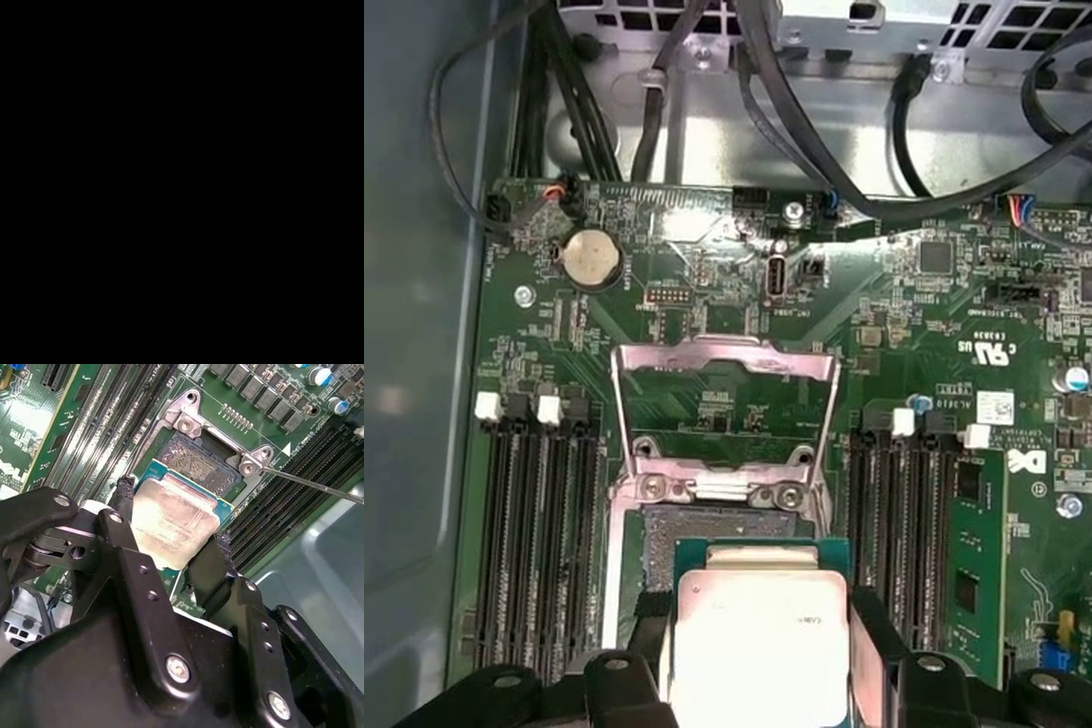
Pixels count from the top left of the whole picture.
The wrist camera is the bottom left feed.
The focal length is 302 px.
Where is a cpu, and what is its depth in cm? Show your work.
Pixel: (173, 521)
Endpoints: (133, 499), (205, 542)
Apparent size = √((205 − 133)² + (542 − 499)²) = 84 px
True size ≈ 4.2 cm
Depth = focal length × true size / apparent size = 302 × 4.2 / 84 = 15.1 cm
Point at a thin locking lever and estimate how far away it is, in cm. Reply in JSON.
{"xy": [327, 489], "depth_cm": 13.6}
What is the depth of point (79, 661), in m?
0.06
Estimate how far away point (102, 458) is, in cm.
18.3
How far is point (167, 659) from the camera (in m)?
0.06
